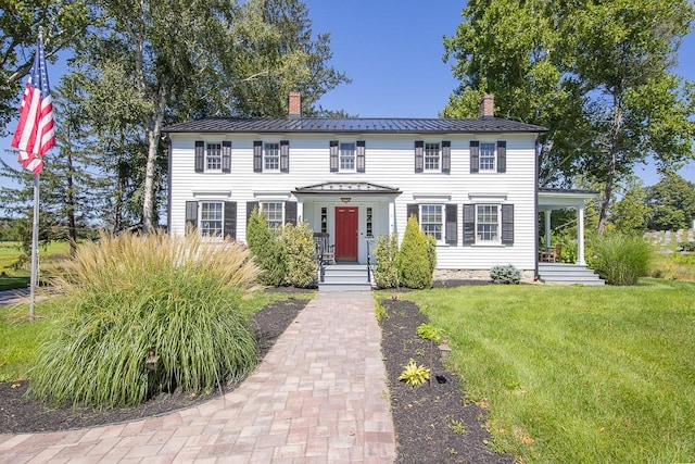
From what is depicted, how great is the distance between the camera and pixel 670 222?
51.8 m

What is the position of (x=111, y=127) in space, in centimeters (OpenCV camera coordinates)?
(-999, -441, 1468)

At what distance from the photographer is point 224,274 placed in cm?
391

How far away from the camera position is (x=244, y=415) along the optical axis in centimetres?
318

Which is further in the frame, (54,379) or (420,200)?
(420,200)

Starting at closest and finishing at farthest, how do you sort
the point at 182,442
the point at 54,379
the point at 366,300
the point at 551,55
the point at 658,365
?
the point at 182,442, the point at 54,379, the point at 658,365, the point at 366,300, the point at 551,55

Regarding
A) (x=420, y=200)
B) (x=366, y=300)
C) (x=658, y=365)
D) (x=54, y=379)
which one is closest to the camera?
(x=54, y=379)

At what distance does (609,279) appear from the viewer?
500 inches

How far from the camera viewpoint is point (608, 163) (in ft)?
64.6

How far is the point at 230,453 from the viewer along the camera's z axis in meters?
2.59

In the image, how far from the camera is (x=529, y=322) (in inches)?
251

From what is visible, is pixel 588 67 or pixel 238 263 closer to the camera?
pixel 238 263

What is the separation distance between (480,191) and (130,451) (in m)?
13.2

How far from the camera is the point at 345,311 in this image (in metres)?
7.88

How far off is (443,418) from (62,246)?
73.2 ft

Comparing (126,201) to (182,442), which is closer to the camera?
(182,442)

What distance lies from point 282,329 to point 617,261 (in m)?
12.6

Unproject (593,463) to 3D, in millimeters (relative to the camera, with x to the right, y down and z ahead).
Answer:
(1678, 1578, 2369)

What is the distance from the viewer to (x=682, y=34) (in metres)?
17.0

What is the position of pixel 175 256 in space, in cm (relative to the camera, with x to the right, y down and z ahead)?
(-187, 27, 377)

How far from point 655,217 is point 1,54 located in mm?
73432

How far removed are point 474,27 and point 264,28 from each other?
11682mm

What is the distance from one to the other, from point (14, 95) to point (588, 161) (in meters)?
27.4
